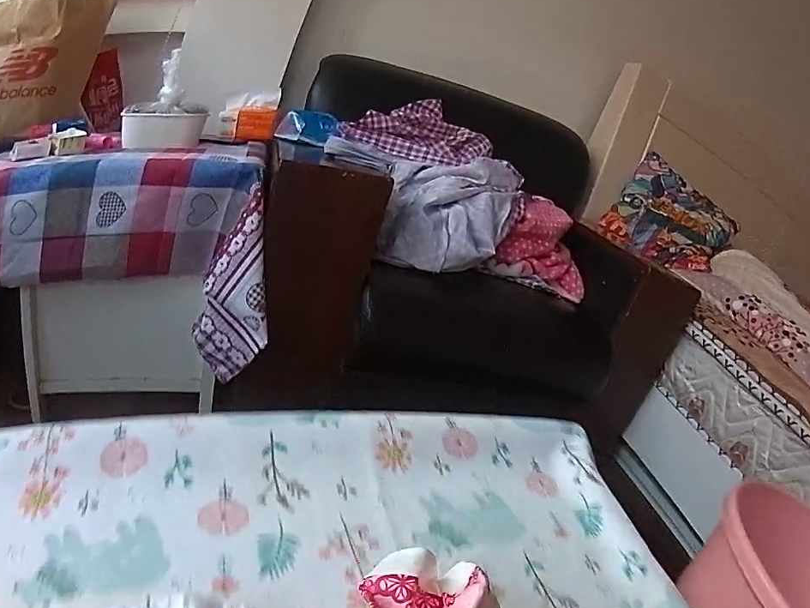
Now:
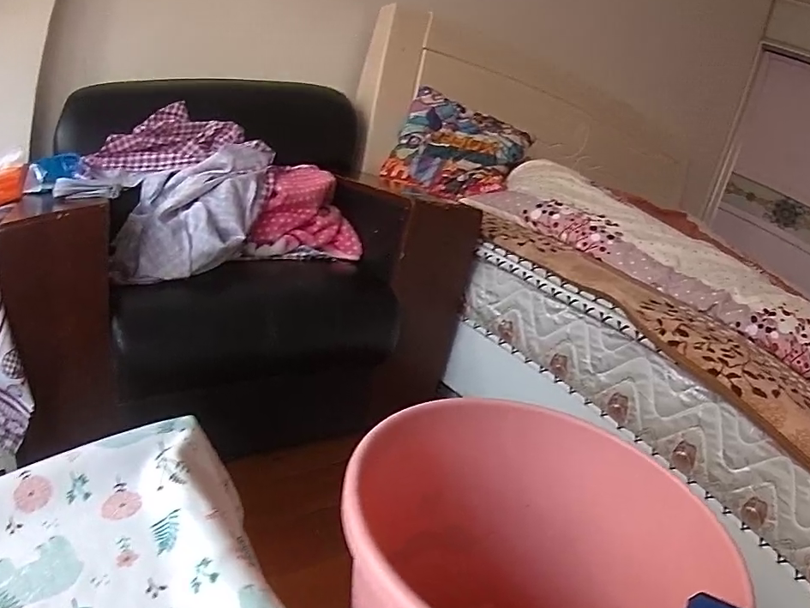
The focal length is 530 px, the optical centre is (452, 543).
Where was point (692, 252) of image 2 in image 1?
out of view
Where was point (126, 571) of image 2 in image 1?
[564, 542]
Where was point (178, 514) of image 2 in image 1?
[599, 508]
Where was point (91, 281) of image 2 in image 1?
[358, 246]
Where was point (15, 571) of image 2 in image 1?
[454, 509]
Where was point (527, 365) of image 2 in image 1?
[708, 444]
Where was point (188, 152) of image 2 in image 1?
[439, 150]
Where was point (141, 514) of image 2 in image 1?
[562, 498]
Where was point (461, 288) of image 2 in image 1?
[664, 357]
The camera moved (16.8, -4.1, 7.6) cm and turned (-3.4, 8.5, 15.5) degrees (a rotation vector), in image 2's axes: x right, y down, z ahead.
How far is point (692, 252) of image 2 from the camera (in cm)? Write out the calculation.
Match in image 1: out of view, so can't triangulate
Depth by eye ≈ 100.1 cm
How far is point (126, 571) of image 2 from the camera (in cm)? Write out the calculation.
Match in image 1: (564, 542)
Lens distortion: too large to triangulate
Depth by eye ≈ 21.5 cm
